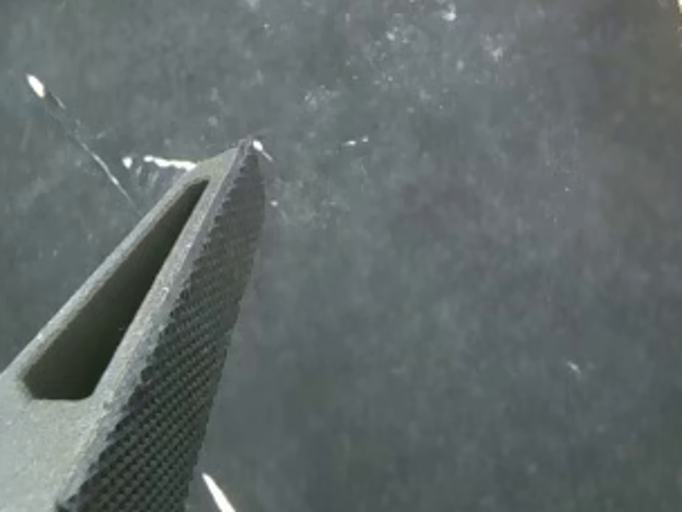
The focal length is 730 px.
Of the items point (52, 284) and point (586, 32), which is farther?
point (52, 284)

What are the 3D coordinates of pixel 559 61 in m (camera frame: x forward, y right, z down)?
(0.302, 0.095, -0.084)

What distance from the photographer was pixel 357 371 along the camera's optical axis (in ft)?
0.923

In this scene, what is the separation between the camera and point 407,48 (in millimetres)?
326

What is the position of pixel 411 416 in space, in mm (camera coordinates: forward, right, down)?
(269, 27, 58)

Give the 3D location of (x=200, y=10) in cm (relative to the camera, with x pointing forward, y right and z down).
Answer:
(36.6, -6.7, -12.0)

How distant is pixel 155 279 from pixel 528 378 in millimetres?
185

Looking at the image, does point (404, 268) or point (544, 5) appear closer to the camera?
point (404, 268)

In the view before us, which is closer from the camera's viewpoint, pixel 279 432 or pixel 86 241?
pixel 279 432

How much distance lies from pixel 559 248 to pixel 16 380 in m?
0.221

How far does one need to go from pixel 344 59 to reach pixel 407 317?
0.414 feet

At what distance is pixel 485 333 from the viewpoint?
0.892 feet

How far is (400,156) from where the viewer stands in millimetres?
308

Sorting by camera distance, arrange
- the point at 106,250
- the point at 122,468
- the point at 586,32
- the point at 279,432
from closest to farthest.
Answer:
1. the point at 122,468
2. the point at 279,432
3. the point at 586,32
4. the point at 106,250

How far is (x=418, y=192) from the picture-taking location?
0.300 meters

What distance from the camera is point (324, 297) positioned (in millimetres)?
295

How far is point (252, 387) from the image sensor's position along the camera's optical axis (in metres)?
0.291

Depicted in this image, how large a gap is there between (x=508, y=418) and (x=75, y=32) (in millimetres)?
282

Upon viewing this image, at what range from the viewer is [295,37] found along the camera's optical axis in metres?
0.345

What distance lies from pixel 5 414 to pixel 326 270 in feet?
0.707

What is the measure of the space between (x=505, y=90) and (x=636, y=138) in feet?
0.195

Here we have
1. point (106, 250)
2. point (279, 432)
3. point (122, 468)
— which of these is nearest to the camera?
point (122, 468)

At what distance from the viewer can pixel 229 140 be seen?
334 mm
